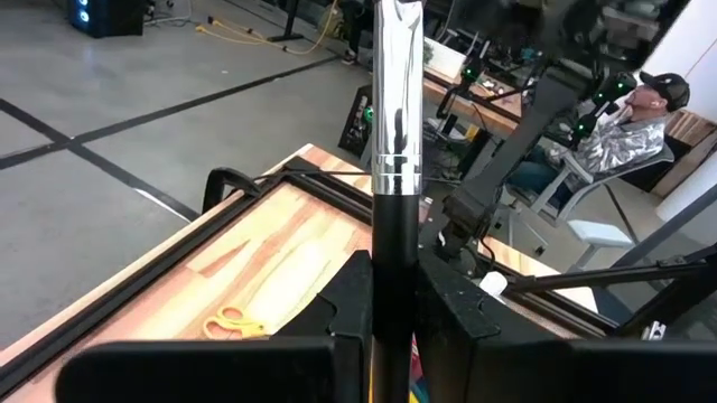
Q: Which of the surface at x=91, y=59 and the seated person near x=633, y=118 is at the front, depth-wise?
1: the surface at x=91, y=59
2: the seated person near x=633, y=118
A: 2
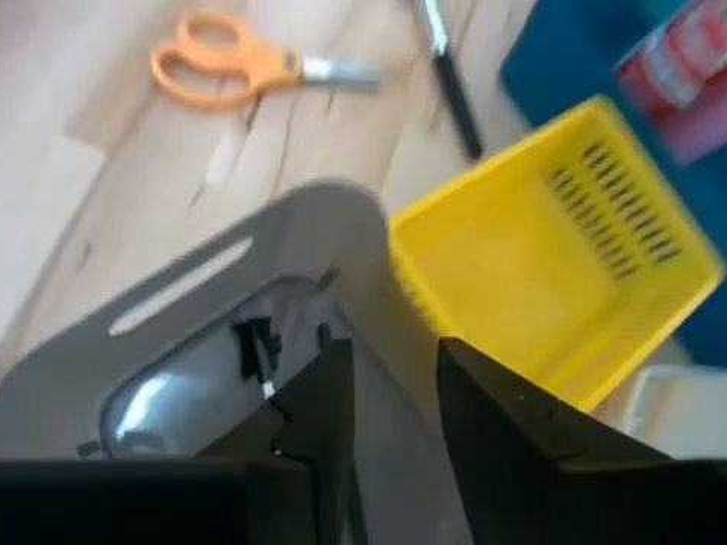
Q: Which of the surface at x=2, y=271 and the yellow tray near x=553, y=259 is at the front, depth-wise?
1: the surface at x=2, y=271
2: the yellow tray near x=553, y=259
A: 1
